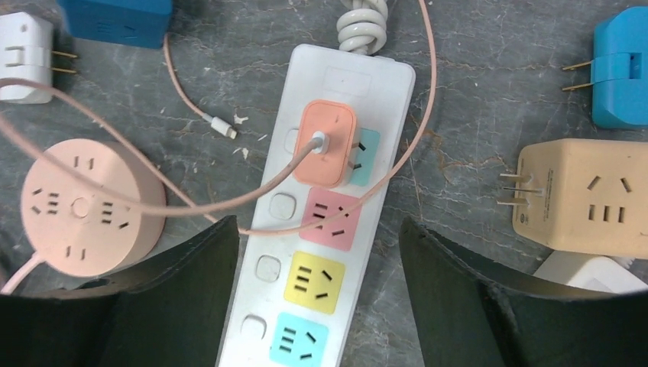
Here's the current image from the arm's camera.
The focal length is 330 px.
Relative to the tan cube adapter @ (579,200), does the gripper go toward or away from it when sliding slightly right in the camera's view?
toward
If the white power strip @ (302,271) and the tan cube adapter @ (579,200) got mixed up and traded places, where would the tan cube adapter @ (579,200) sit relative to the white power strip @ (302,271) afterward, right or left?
left
